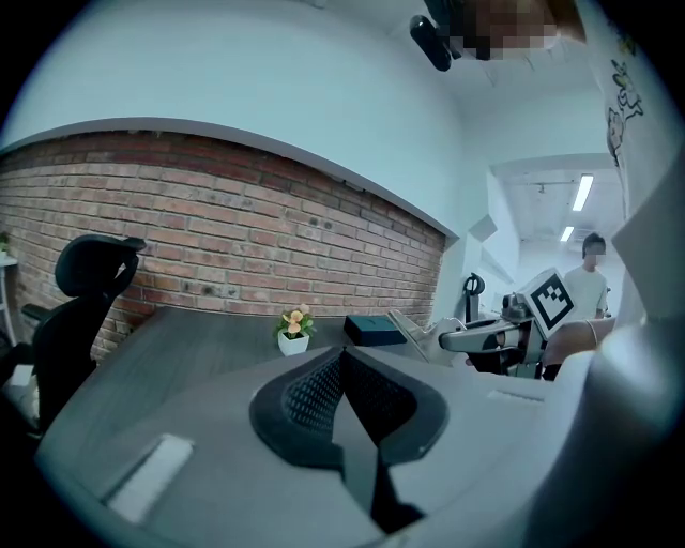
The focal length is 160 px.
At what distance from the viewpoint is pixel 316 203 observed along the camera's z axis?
2.236ft

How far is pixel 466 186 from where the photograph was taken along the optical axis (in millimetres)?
1075

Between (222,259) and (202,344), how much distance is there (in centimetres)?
32.0

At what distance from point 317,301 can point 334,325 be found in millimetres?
141

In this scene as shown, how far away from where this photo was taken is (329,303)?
784mm

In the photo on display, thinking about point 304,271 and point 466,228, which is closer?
point 304,271

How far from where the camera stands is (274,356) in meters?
0.396

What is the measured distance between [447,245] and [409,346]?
99.7 cm

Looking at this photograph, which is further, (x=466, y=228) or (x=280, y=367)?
(x=466, y=228)

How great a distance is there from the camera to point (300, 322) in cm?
42.4

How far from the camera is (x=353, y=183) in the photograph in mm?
697

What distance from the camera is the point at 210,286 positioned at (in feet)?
1.697

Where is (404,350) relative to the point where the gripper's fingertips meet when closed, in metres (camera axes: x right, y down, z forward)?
(0.221, 0.257, 0.462)

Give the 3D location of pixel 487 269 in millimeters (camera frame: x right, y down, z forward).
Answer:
(1921, -24, 1771)

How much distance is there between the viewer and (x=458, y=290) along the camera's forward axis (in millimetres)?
1116

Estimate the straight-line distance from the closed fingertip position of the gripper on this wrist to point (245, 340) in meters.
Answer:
0.476

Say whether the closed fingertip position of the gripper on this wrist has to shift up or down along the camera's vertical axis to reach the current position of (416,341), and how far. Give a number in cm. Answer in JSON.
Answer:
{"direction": "down", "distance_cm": 5.3}

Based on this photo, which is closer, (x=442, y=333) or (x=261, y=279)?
(x=442, y=333)

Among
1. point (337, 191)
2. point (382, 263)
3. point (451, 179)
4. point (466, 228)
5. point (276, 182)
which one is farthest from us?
point (466, 228)

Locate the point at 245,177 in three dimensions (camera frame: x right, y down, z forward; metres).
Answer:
(-0.389, -0.368, 0.523)

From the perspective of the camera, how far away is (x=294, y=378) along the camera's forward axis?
0.062 meters

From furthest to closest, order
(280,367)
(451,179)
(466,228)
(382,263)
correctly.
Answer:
(466,228), (451,179), (382,263), (280,367)

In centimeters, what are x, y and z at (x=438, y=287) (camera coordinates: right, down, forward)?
(79.0, 14.0, 126.0)

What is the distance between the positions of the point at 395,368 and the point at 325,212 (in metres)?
0.722

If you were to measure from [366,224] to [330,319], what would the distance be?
52.1 cm

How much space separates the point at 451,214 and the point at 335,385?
1.313 meters

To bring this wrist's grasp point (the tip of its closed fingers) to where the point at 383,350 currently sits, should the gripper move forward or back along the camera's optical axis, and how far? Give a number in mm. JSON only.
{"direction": "forward", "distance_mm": 446}
